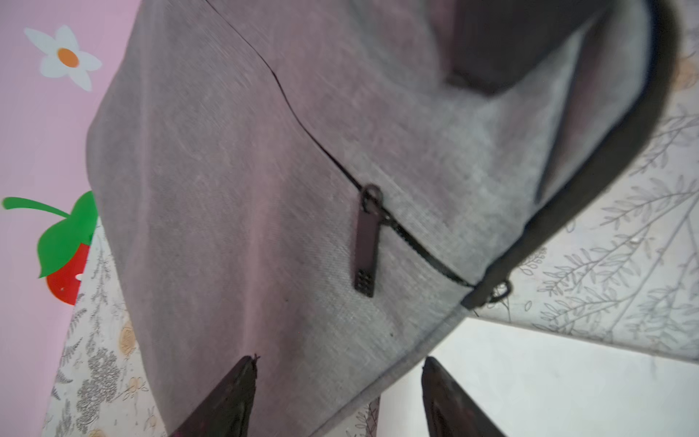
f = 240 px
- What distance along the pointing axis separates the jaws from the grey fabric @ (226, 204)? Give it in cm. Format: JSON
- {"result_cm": 9.5}
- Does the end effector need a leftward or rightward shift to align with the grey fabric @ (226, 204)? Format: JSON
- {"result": "left"}
